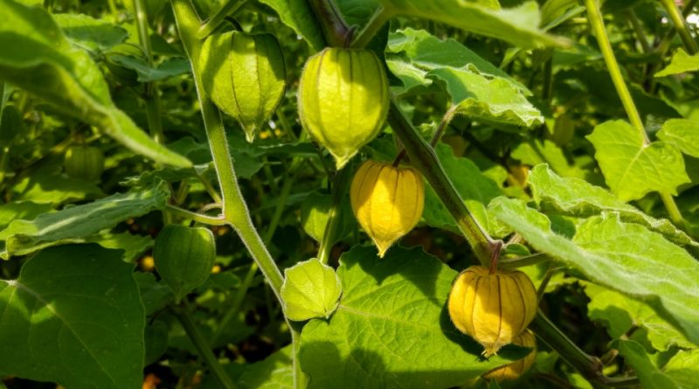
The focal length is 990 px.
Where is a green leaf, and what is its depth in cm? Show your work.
Location: (460, 78)
Opposite edges: (389, 41), (543, 120)
Size in pixels = √((543 - 389)² + (120 - 41)²) = 173 px
Physical size ≈ 7.9 cm
Distance = focal length × physical size / size in pixels = 990 × 7.9 / 173 = 45.2 cm
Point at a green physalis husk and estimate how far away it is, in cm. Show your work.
Location: (244, 76)
Opposite edges: (227, 32), (261, 126)
Size in pixels = √((261 - 227)² + (126 - 32)²) = 100 px
Physical size ≈ 3.8 cm
Distance = focal length × physical size / size in pixels = 990 × 3.8 / 100 = 37.6 cm
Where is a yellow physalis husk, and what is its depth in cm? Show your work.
Location: (386, 201)
Opposite edges: (383, 256), (384, 163)
Size in pixels = √((384 - 383)² + (256 - 163)²) = 93 px
Physical size ≈ 3.8 cm
Distance = focal length × physical size / size in pixels = 990 × 3.8 / 93 = 40.5 cm
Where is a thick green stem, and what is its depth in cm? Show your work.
Location: (440, 184)
Opposite edges: (391, 100), (489, 264)
Size in pixels = √((489 - 391)² + (264 - 100)²) = 191 px
Physical size ≈ 7.7 cm
Distance = focal length × physical size / size in pixels = 990 × 7.7 / 191 = 39.9 cm
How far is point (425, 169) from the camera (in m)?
0.399
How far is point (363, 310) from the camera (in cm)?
43.5
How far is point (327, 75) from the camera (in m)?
0.342
